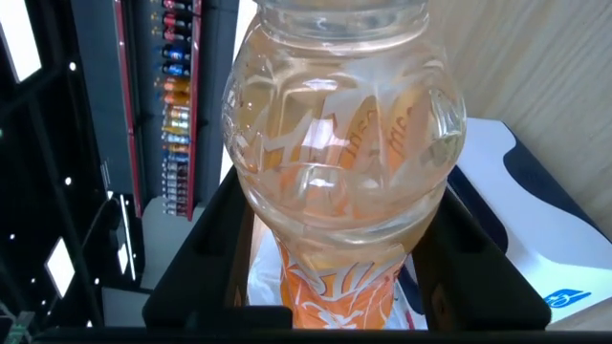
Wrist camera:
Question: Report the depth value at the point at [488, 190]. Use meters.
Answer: 0.148 meters

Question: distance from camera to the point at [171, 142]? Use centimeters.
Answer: 188.3 centimeters

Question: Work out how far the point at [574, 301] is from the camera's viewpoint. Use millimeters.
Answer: 142 millimeters

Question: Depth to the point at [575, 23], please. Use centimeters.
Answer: 16.2 centimeters

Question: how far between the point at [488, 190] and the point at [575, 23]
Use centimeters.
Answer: 10.3 centimeters

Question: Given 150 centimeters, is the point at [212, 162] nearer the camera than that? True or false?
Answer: False

